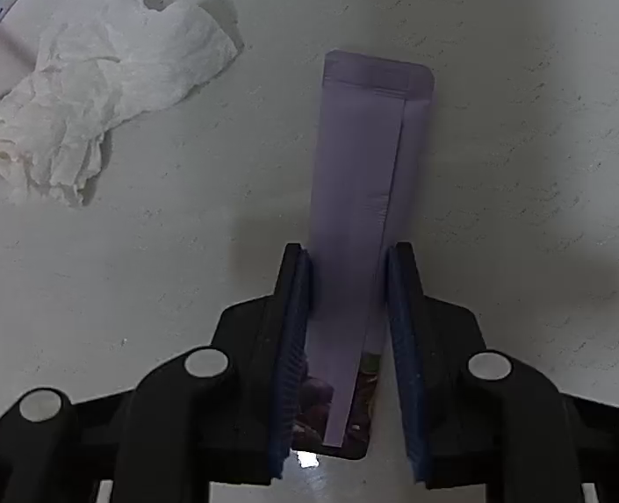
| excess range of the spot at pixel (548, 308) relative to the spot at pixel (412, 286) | 0.8 inches |
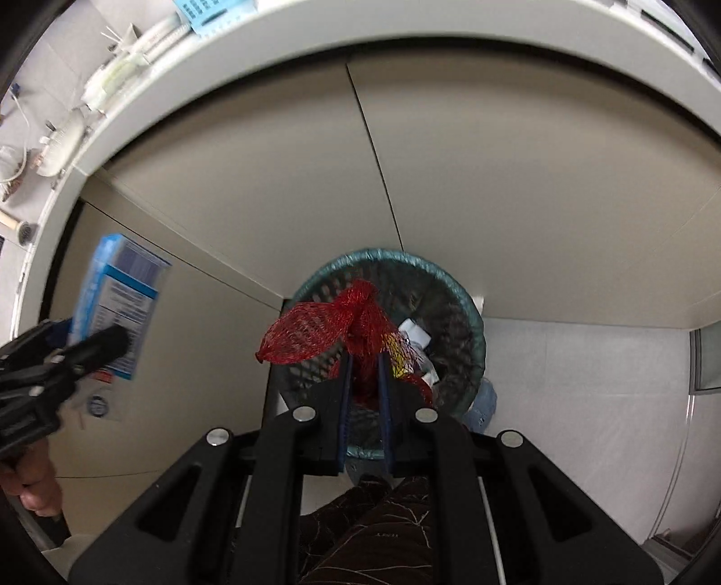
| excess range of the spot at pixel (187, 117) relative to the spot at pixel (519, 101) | 1.7 inches |
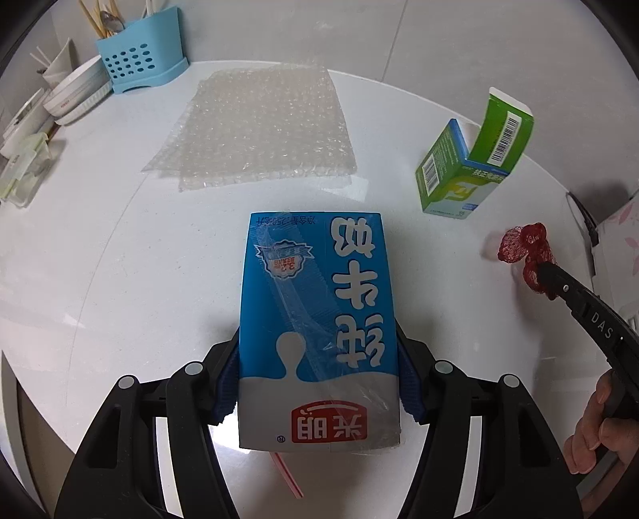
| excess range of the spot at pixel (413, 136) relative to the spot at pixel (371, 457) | 4.5 inches |
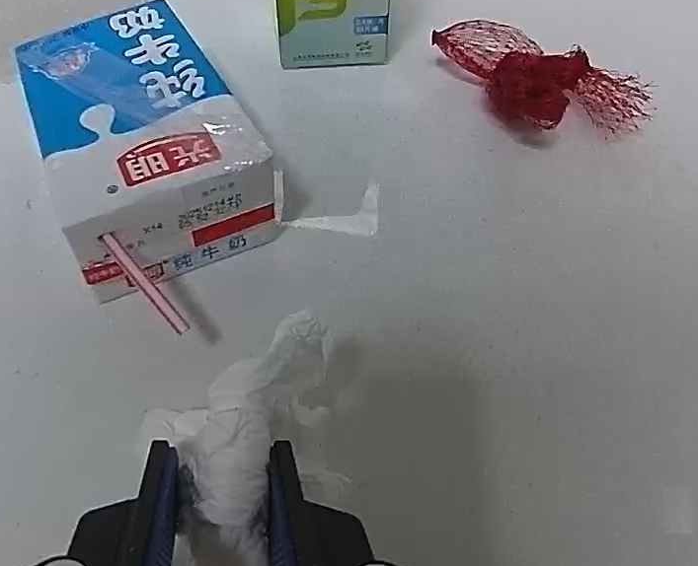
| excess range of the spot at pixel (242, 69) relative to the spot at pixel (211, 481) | 5.7 inches |
